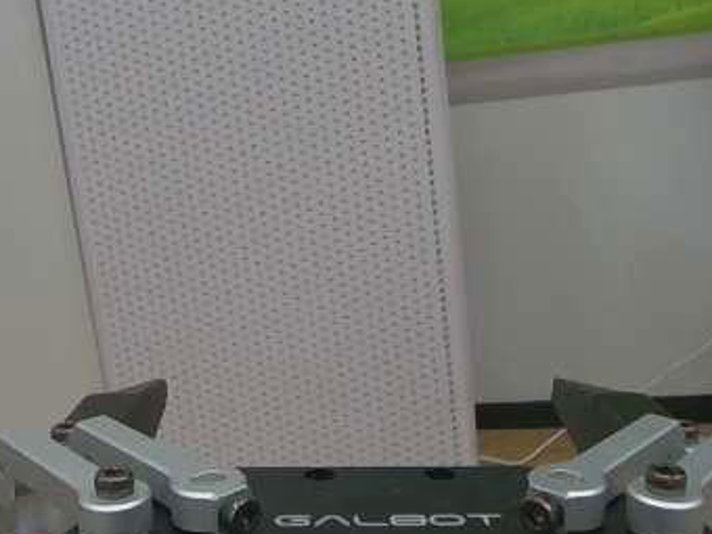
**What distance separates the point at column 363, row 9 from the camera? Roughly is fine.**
1.1 m.

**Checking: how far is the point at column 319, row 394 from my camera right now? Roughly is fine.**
1.2 m.

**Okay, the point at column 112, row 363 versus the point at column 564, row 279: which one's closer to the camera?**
The point at column 112, row 363.

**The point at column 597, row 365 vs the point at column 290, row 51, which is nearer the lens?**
The point at column 290, row 51.

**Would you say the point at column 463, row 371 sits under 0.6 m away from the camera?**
No.

